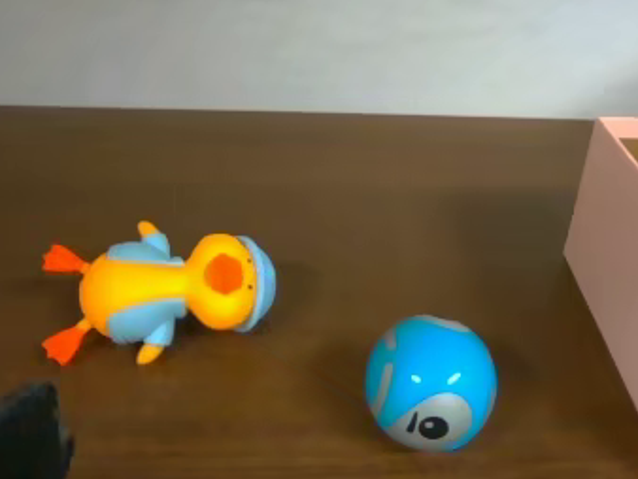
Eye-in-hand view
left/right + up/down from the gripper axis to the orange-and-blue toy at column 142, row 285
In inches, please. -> Left by 4.5 in, down by 4.2 in
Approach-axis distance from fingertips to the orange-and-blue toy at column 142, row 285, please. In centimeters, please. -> 18.8 cm
